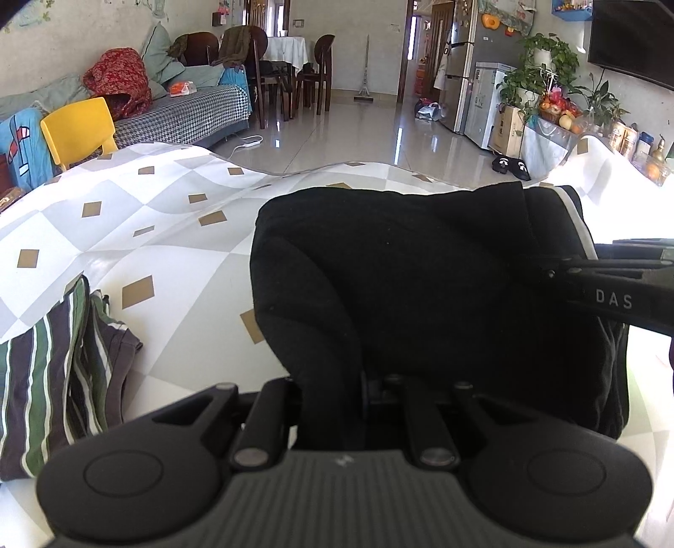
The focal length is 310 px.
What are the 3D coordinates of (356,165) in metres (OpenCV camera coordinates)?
(0.029, -0.303, 0.723)

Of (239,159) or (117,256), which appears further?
(239,159)

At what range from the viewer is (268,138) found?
189.1cm

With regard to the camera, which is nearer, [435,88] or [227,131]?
[227,131]

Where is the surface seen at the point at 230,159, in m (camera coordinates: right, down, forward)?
(-0.609, -0.706, 1.507)

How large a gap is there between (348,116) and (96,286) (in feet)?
10.18

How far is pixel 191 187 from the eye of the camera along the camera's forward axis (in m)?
0.67

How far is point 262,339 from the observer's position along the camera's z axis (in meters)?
0.28

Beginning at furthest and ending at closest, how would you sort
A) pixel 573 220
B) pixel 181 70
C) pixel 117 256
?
1. pixel 181 70
2. pixel 117 256
3. pixel 573 220

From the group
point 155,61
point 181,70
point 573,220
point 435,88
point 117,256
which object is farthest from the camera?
point 435,88

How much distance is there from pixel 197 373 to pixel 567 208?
308 millimetres

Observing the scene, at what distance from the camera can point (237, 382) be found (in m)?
0.24

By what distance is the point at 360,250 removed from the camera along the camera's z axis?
0.604ft

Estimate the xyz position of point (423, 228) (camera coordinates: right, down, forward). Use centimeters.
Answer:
(4.9, -3.8, 18.8)

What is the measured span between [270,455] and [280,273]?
0.12m

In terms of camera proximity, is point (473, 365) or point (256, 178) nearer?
point (473, 365)

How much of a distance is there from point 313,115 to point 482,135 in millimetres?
1584

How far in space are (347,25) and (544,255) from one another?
4992 millimetres

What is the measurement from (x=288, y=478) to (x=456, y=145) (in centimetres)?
276.6

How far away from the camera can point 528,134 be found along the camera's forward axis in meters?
1.60

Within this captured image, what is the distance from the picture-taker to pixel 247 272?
352 millimetres

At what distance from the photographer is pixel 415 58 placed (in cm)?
371.1

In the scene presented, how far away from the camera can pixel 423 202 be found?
0.20 metres
